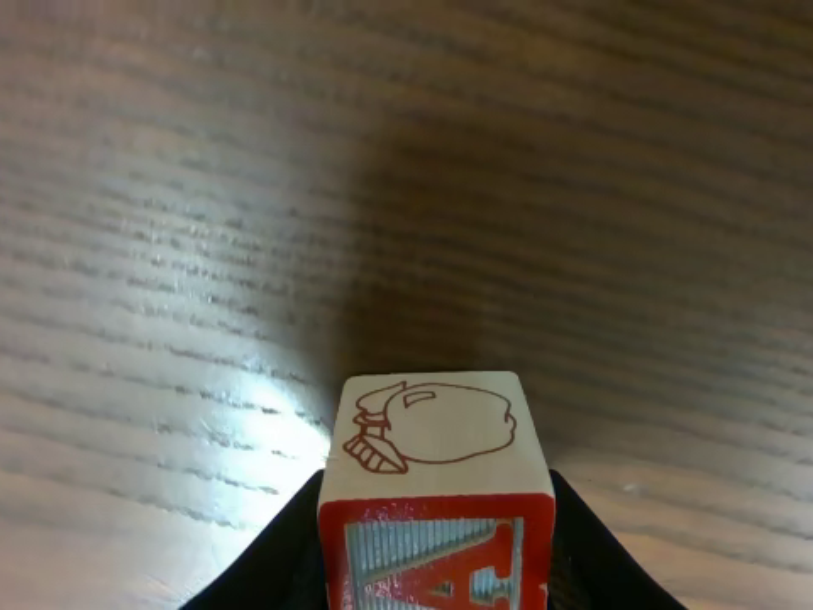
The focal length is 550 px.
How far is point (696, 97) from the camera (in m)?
0.080
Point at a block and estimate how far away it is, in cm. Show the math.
Position in the image: (437, 505)
Edges: (320, 490), (551, 490)
Apparent size = 551 - 320 = 231 px
Real size ≈ 2.9 cm
Depth = focal length * real size / apparent size = 550 * 2.9 / 231 = 6.9 cm
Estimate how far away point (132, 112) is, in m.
0.078
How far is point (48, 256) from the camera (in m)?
0.086
